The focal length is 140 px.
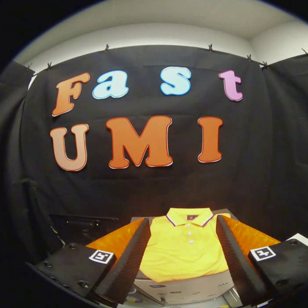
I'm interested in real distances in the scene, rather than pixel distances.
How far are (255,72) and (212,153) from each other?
1028 millimetres

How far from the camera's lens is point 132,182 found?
2.798ft

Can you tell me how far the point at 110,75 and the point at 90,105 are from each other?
28.4 cm

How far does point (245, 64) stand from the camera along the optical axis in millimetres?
882

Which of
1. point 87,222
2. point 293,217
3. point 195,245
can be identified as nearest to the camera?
point 195,245

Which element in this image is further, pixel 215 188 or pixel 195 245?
pixel 215 188

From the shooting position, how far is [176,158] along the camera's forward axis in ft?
2.803

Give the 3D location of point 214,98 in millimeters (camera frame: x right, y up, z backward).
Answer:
(394, 449, -862)

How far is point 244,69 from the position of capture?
0.881m

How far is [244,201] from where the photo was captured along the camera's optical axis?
0.916 metres

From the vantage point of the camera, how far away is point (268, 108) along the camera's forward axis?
0.887 metres

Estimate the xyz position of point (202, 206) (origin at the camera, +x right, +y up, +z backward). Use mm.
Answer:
(324, -415, -895)

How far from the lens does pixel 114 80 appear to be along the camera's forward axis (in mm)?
850

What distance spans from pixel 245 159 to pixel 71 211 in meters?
1.383

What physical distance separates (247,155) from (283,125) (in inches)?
17.83

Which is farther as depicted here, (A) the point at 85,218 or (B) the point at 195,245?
(A) the point at 85,218

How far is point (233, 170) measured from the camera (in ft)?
2.919
